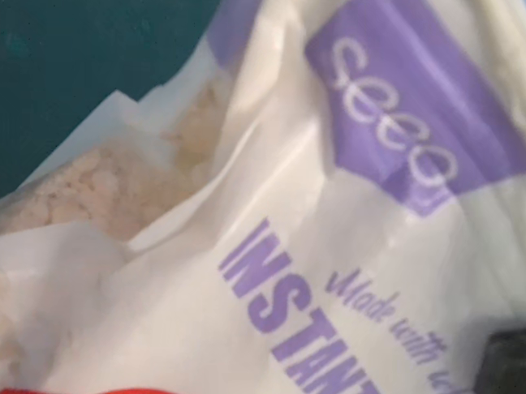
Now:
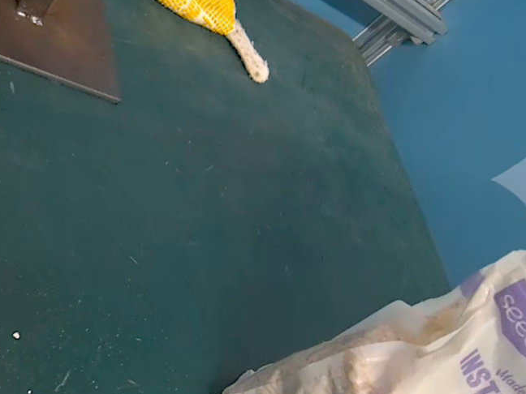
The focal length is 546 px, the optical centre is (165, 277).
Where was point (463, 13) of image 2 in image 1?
out of view
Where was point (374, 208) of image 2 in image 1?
out of view
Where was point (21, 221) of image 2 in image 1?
out of view
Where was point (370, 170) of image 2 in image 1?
out of view
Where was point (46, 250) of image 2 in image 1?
out of view
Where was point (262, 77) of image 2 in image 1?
out of view
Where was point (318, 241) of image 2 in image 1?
out of view
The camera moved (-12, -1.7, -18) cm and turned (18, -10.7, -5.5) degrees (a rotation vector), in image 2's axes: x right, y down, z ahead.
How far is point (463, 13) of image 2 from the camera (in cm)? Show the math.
Match in image 1: out of view, so can't triangulate
Estimated depth ~ 71.8 cm
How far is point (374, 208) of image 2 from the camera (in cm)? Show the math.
Match in image 1: out of view, so can't triangulate
Estimated depth ~ 61.7 cm
